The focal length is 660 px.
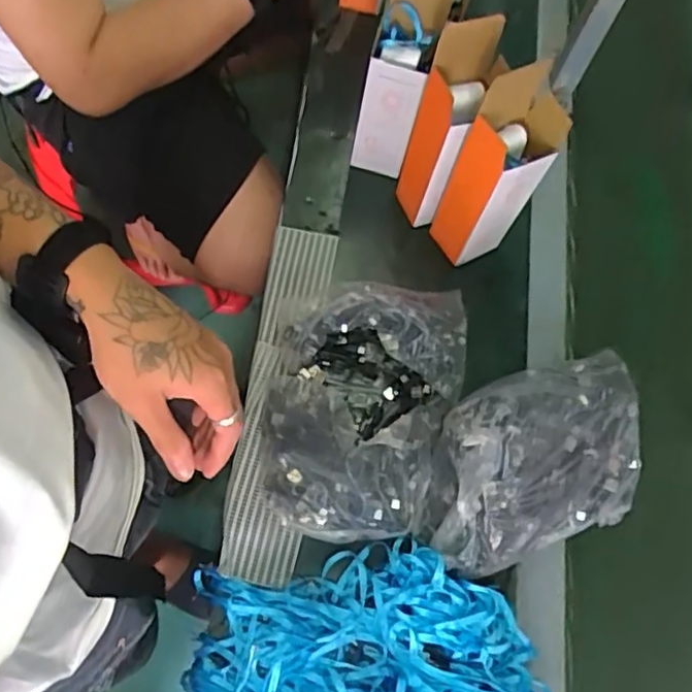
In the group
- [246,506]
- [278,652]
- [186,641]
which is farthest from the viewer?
[186,641]

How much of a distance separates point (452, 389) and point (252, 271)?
1.317 ft

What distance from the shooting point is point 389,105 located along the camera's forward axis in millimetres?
745

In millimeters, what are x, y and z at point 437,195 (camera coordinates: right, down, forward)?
(104, -173, 786)

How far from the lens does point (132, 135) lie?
0.995 m

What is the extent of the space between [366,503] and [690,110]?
831 mm

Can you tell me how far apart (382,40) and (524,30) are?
534 millimetres

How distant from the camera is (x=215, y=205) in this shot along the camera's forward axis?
1.007m

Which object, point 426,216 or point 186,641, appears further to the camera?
point 186,641

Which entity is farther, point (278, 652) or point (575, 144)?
point (575, 144)

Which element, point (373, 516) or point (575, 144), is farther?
point (575, 144)

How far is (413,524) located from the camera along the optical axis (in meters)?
0.671

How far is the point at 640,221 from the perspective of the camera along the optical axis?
1.115m

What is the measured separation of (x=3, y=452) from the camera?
13.15 inches

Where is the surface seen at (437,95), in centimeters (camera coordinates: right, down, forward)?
(9.0, -25.2, 69.0)

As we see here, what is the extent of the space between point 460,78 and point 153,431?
498 mm

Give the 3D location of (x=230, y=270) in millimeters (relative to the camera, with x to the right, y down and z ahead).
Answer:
(-180, -117, 1021)

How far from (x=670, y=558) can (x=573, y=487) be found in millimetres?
666

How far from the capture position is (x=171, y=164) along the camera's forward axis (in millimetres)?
999

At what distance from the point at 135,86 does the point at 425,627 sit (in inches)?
26.98

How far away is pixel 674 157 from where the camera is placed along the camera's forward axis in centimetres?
109.5

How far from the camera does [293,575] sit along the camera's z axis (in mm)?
679

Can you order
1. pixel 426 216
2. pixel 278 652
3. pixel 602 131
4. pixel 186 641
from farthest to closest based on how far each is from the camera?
1. pixel 186 641
2. pixel 602 131
3. pixel 426 216
4. pixel 278 652
